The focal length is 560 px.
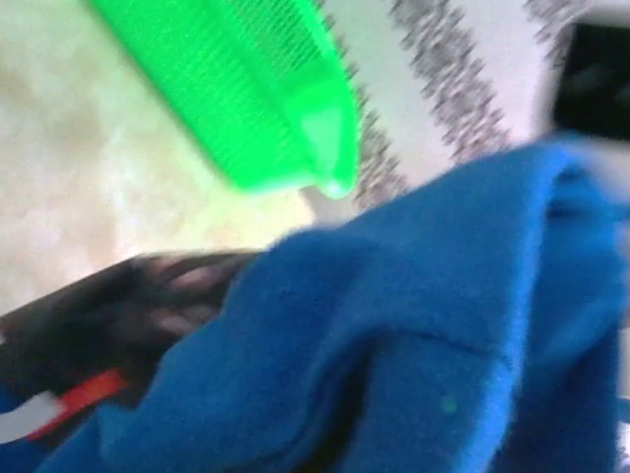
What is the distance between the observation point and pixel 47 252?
0.307m

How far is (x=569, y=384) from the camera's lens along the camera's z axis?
9.5cm

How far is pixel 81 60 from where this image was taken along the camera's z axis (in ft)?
1.310

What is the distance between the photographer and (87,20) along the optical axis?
0.424m

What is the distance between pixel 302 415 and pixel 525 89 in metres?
0.642

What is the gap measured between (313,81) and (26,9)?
33.8cm

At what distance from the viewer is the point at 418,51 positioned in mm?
649

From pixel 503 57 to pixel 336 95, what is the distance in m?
0.190

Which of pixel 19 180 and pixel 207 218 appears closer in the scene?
pixel 19 180

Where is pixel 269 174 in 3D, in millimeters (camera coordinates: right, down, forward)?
(-38, -52, 484)

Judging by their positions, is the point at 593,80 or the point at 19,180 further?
the point at 19,180

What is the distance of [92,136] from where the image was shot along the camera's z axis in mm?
379

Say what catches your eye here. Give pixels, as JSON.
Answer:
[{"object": "t-shirt", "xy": [429, 360]}]

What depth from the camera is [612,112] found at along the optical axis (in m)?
0.192

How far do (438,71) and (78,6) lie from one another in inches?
15.30

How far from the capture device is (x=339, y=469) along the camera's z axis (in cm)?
6.5

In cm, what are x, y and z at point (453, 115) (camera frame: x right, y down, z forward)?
(16.4, -14.1, 66.1)

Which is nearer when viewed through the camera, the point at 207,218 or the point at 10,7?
the point at 10,7
